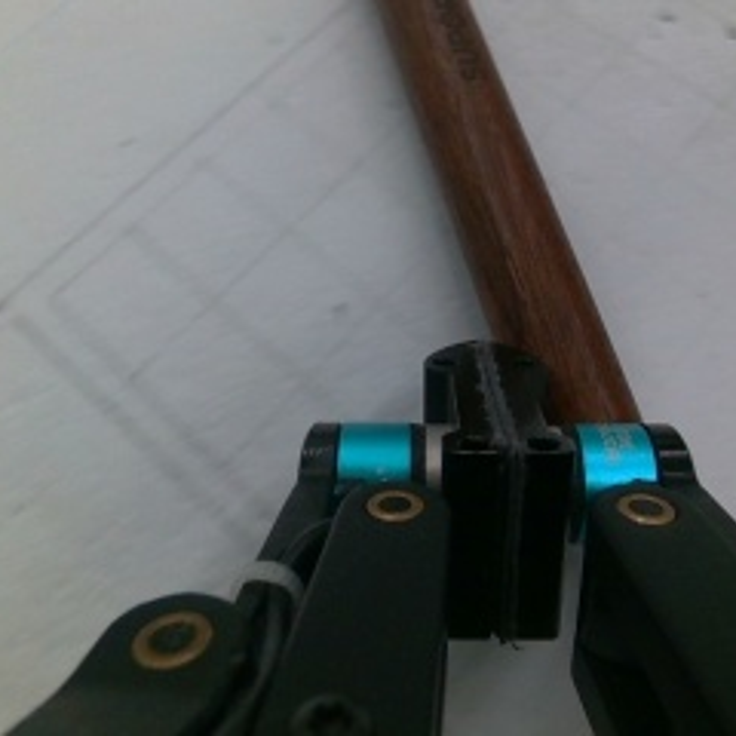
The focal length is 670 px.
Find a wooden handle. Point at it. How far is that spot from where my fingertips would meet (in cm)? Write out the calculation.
Where the fingertips would meet: at (470, 412), depth ~ 11.4 cm
Wooden handle: at (535, 295), depth ~ 9.3 cm
Forward = object depth - fingertip depth = 9.3 - 11.4 = -2.1 cm
Right of the fingertips ~ 0.7 cm
Down from the fingertips ~ -1.8 cm
Total distance = sqrt(forward**2 + right**2 + down**2) = sqrt((-2.1)**2 + 0.7**2 + (-1.8)**2) = 2.9 cm
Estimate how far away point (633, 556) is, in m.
0.061
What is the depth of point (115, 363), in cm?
11.9
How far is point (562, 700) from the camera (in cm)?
9.8
